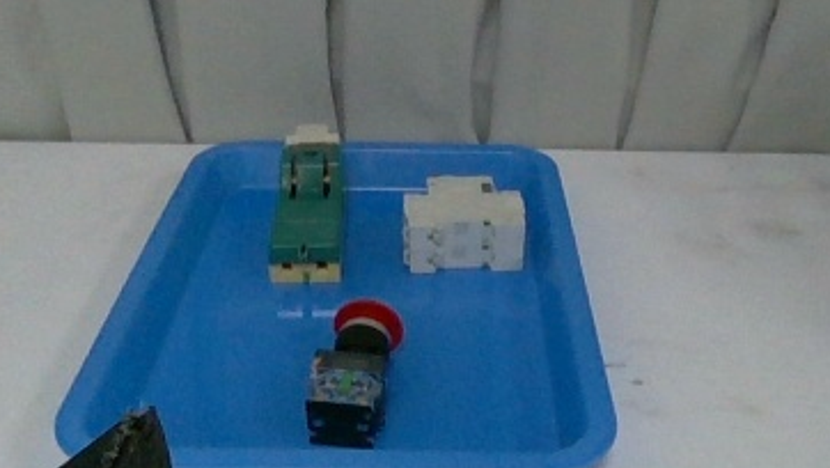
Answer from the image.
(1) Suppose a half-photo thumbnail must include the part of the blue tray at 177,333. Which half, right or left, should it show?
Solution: left
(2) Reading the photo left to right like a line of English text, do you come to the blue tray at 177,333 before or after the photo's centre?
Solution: before
